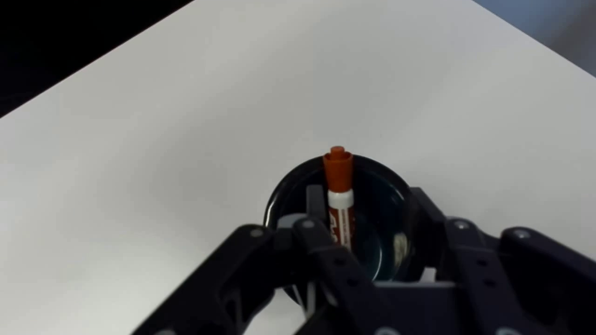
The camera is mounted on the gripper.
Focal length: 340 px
By what amount is the surface at [372, 31] deeper than the surface at [523, 313]?
[A] 671 millimeters [B] 319 millimeters
Answer:
B
Depth of the marker at pixel [341, 199] from the viewer?
[A] 857 millimeters [B] 424 millimeters [C] 210 millimeters
Answer:
C
Need depth of the surface at [343, 119] from the camera.
[A] 63 millimeters [B] 349 millimeters [C] 197 millimeters [D] 111 millimeters
Answer:
B
